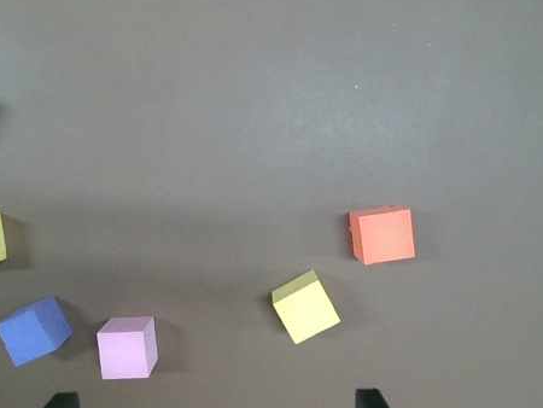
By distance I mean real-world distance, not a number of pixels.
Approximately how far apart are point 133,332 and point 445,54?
1.703ft

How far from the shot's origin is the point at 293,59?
0.594 metres

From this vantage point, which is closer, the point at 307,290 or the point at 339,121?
the point at 307,290

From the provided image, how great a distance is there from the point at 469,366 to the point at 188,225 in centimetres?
42.7

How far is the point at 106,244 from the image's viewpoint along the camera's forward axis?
2.010ft

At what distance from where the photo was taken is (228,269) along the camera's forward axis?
0.619 meters

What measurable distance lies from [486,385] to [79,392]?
56.8 centimetres

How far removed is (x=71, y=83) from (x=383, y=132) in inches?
15.82

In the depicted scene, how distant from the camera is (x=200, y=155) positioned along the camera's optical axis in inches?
23.75

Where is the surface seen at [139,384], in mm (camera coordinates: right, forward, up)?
(-185, 633, -253)

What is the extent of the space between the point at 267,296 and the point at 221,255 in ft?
0.272

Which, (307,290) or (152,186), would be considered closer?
(307,290)

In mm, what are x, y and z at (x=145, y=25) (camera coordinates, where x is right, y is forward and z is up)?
(-158, 586, 222)

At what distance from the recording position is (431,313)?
0.629 metres

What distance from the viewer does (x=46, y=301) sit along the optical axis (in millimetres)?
598

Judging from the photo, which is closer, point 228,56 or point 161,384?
point 228,56

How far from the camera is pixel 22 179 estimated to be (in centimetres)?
60.2

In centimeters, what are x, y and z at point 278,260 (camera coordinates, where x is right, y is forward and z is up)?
(0.8, 61.9, -7.5)

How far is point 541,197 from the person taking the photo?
2.021 feet

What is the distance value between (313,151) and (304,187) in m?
0.047

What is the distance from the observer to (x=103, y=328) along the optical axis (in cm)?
57.8
